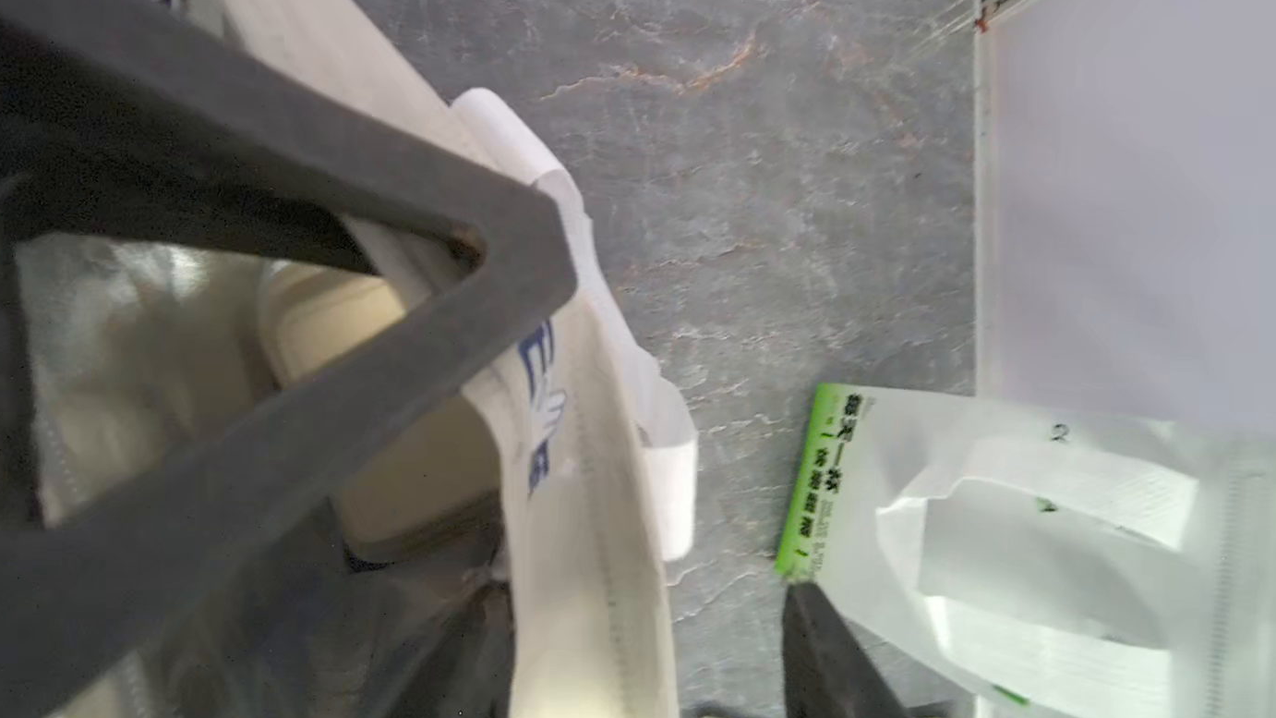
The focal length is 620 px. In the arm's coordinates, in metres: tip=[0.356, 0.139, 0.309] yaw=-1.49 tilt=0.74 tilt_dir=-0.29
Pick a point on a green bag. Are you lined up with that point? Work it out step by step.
Green bag: at (1093, 578)
Going straight down, the gripper lands at: (485, 470)
Offset right in the image ≈ 0.221 m
Offset up in the image ≈ -0.027 m
Image right, in the arm's axes = (cos(yaw), sin(yaw)) = (cos(-1.49), sin(-1.49)) = (0.081, -0.997)
Image up, in the arm's axes = (-sin(yaw), cos(yaw)) = (0.997, 0.081)
Move = offset right * image right + offset up * image up = 0.221 * (0.081, -0.997) + (-0.027) * (0.997, 0.081) = (-0.009, -0.223) m
Target = tip + move = (0.356, 0.139) + (-0.009, -0.223) = (0.347, -0.084) m
Distance to move = sqrt((-0.009)^2 + (-0.223)^2) = 0.223 m
Lined up (within 0.02 m)? 0.223 >= 0.02, so no
